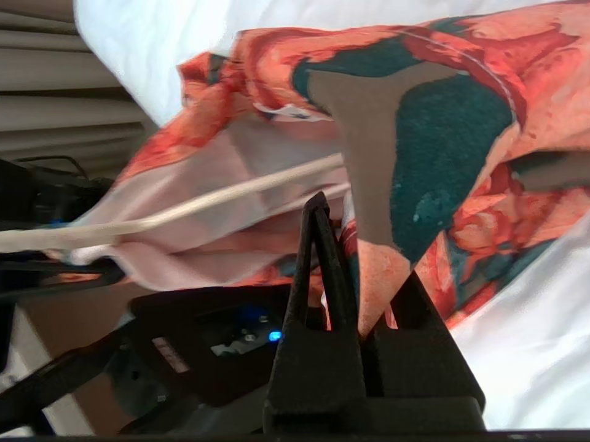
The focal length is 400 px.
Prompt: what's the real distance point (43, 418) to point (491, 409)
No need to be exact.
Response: 39 cm

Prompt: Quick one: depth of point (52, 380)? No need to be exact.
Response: 33 cm

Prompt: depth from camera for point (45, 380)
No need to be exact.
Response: 33 cm

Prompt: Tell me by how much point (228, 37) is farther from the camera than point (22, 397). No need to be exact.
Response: 17 cm

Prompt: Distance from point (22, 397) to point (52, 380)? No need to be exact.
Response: 2 cm

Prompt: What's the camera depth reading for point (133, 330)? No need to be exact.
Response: 36 cm

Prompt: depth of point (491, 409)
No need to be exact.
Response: 35 cm

